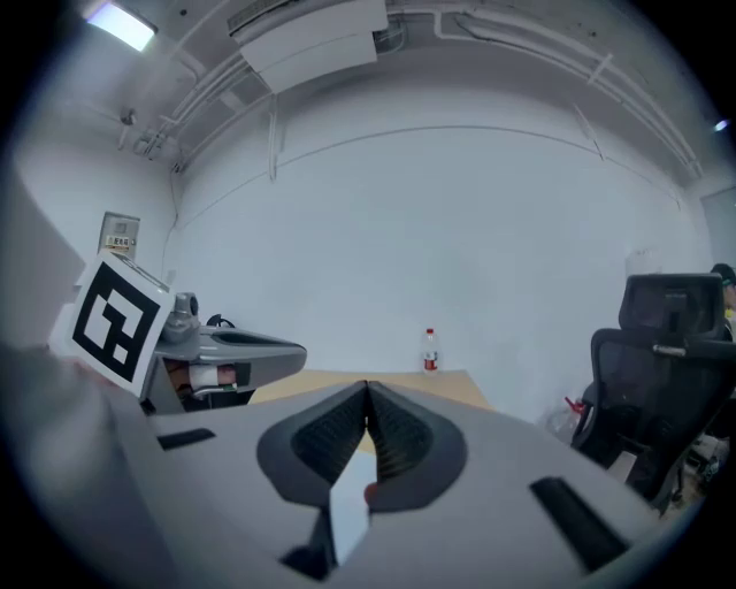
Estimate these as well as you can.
Seen from the camera, pixel <504, 264> lies at a depth of 73.1 cm.
Along the depth axis, pixel <230, 189> lies beyond pixel <396, 270> by 25.7 cm.
From pixel <428, 270> to pixel <391, 215> it is 34.0 cm.
The camera sees pixel <342, 342> at a depth of 90.2 cm.
The 3D distance between pixel <230, 189> and pixel <342, 342> comes to 155.7 cm.
Of pixel <232, 204> and pixel <428, 270>, the camera is closer to pixel <428, 270>.
From the lens, pixel <391, 215> is about 84.4 cm away.
